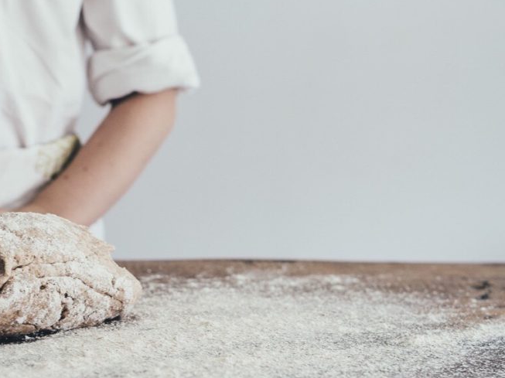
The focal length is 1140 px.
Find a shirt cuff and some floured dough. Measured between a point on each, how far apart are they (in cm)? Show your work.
Shirt cuff: at (141, 69), depth ≈ 142.5 cm
Floured dough: at (14, 279), depth ≈ 105.2 cm
Difference in the image plane ≈ 29.3 cm
Depth difference = 142.5 - 105.2 = 37.3 cm
Straight-line distance = √(difference in the image plane² + depth difference²) = √(29.3² + 37.3²) = 47.4 cm
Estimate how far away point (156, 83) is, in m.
1.425
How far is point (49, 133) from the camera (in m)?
1.441
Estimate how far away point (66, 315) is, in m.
1.081
